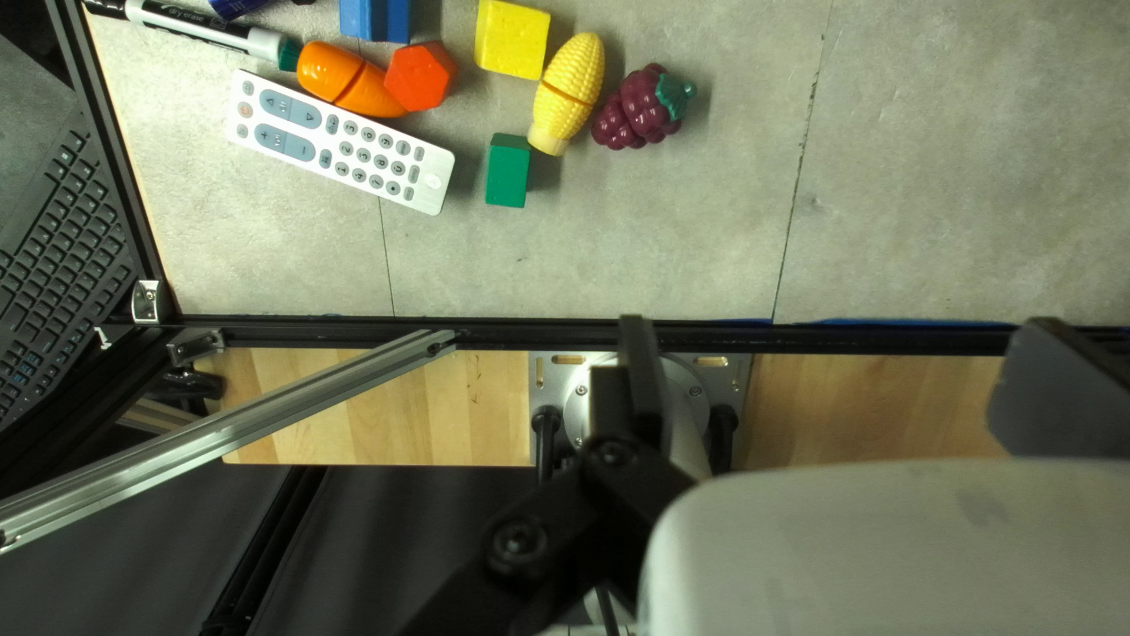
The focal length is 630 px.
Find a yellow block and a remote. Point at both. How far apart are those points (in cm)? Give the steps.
Yellow block: pixel (512, 27), depth ≈ 38.2 cm
Remote: pixel (292, 126), depth ≈ 41.7 cm
Offset across the image ≈ 15.7 cm
Depth offset = 41.7 − 38.2 = 3.5 cm
Distance = √(offset across the image² + depth offset²) = √(15.7² + 3.5²) = 16.1 cm
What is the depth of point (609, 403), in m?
0.126
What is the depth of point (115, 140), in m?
0.441
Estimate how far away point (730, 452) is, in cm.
55.1
